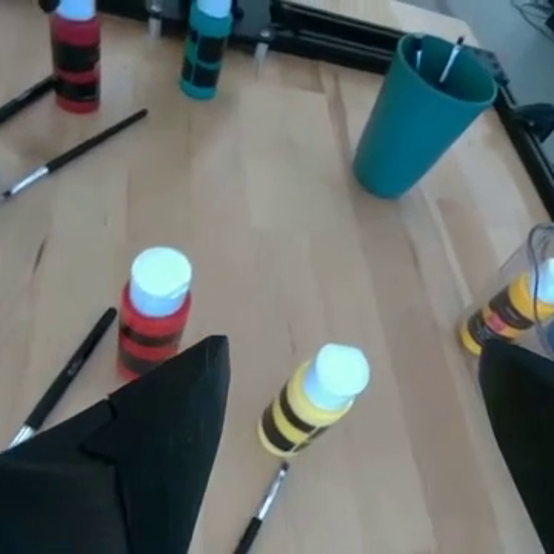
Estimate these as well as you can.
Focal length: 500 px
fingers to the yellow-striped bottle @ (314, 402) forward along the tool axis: 11cm
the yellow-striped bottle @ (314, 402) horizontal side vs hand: Left
